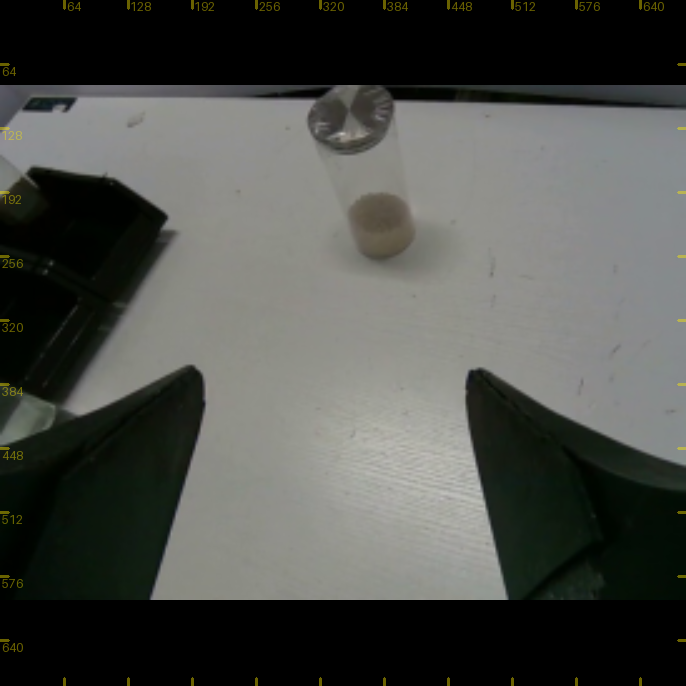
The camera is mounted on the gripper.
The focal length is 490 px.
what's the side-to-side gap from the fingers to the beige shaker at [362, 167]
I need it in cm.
1.1 cm right

